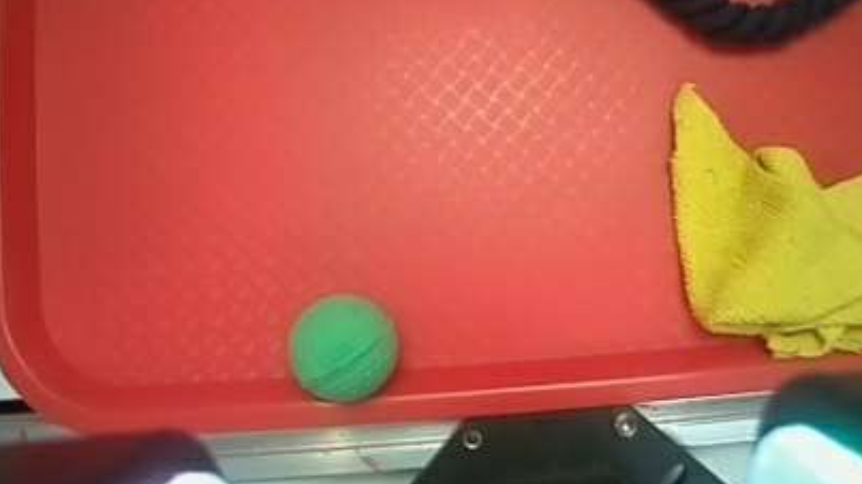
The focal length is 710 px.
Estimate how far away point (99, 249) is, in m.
0.286
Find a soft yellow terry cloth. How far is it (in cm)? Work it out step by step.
Pixel: (792, 245)
Edges: (749, 336), (823, 187)
Span in pixels = sqrt((823 - 749)^2 + (336 - 187)^2) = 166 px
True span: about 6.5 cm
Distance = focal length * true span / span in pixels = 710 * 6.5 / 166 = 27.8 cm
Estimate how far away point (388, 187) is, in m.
0.293
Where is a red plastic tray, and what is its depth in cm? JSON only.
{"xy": [199, 91], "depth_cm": 29.2}
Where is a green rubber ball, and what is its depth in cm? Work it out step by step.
Pixel: (345, 350)
Edges: (289, 350), (398, 350)
Span in pixels = 398 - 289 = 109 px
True span: about 3.9 cm
Distance = focal length * true span / span in pixels = 710 * 3.9 / 109 = 25.4 cm
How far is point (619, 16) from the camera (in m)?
0.300
